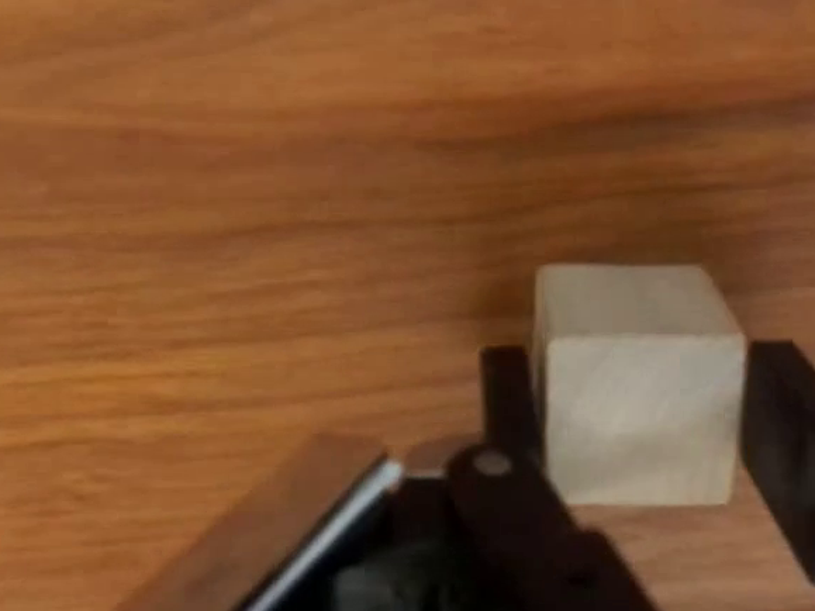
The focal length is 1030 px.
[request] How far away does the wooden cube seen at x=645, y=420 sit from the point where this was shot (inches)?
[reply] 5.8
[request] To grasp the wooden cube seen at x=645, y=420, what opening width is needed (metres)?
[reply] 0.030
